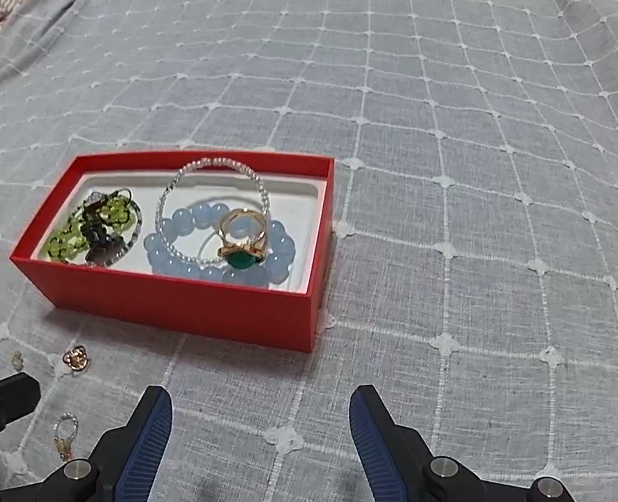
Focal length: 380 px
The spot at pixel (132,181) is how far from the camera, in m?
Close to 0.252 m.

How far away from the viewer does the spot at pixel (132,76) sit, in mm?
Estimated at 484 mm.

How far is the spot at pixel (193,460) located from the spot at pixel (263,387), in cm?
About 5.8 cm.

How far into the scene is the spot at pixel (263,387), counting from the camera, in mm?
I'd say 202 mm.

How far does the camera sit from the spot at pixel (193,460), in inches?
About 6.8 in from the camera.

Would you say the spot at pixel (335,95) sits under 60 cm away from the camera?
Yes

